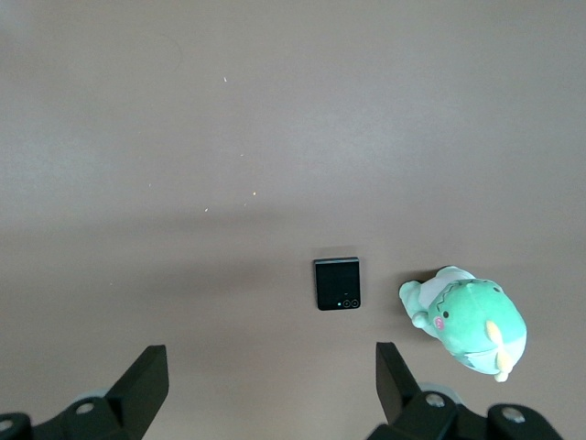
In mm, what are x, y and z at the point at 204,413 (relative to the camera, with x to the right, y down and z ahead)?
(-159, 337, 617)

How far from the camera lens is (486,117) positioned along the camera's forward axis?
0.54 meters

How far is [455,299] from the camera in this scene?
1.386 feet

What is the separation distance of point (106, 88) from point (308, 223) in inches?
14.79

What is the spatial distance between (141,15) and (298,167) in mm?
328

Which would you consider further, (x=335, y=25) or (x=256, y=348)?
(x=256, y=348)

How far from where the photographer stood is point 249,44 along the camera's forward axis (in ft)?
1.74

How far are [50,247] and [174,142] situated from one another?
0.27 m

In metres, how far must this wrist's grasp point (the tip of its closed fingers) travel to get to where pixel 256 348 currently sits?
0.47

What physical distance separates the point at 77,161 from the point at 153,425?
470 mm

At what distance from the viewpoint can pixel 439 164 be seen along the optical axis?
1.803 feet

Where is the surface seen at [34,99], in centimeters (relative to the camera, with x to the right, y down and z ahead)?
(-40.7, -19.0, 54.7)

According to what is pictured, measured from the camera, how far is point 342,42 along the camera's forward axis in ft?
1.73

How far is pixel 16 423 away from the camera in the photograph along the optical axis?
0.10 metres

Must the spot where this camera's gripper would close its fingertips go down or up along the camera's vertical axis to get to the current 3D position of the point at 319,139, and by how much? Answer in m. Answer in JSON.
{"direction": "up", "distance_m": 0.186}

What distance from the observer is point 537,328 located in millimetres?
582

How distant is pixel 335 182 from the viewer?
0.56 m

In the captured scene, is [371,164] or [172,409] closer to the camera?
[371,164]

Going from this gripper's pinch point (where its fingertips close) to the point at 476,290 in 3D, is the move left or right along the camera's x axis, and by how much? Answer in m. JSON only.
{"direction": "right", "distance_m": 0.225}

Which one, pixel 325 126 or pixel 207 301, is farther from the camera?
pixel 207 301

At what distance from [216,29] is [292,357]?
21.10 inches

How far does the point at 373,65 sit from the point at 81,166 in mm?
483

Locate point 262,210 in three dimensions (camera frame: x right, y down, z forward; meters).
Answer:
(-0.052, -0.018, 0.566)

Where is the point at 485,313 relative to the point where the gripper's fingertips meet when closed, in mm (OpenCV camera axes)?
(227, 45, 235)

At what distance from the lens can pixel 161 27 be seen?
52.8cm
